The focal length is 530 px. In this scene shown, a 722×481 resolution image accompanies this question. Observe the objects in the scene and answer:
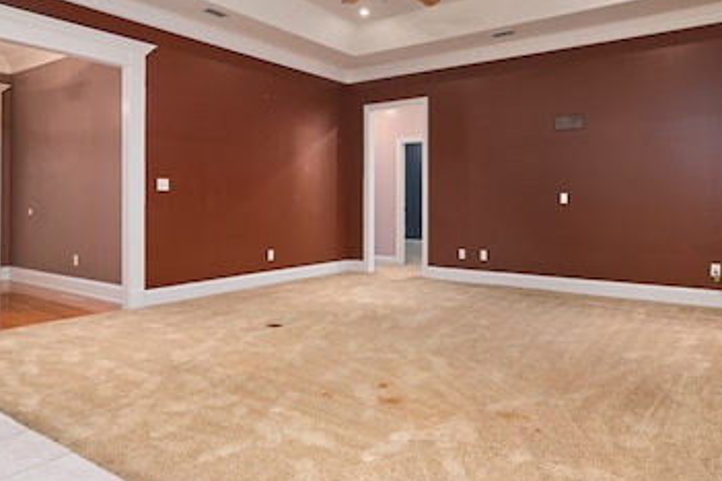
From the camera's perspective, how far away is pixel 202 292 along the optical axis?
18.8 feet

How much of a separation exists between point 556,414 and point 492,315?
2130 mm

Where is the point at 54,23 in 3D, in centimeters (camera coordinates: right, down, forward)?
(-252, -180, 450)

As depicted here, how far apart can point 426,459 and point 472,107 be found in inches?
199

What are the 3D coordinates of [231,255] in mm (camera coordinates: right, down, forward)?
(-1428, 159, 6073)

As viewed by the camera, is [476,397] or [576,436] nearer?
[576,436]

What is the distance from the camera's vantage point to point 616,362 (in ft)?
10.8

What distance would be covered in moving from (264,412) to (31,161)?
5911 millimetres

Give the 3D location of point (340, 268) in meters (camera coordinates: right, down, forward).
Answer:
(-0.26, 0.37, 7.51)

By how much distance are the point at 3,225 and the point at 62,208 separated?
53.9 inches

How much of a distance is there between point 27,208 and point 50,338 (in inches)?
142

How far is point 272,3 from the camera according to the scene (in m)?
5.43

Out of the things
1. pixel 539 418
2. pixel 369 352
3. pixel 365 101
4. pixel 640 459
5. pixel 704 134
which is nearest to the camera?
pixel 640 459

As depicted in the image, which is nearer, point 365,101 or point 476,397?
point 476,397

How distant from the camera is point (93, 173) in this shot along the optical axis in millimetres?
6064

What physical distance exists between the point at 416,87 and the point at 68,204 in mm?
4411

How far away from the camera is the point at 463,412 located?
260cm

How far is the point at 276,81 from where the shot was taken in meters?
6.49

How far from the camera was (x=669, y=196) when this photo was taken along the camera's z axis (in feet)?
16.8

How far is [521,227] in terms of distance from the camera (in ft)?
19.9

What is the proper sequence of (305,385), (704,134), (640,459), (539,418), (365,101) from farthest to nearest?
(365,101) → (704,134) → (305,385) → (539,418) → (640,459)

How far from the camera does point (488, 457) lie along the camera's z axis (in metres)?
2.14
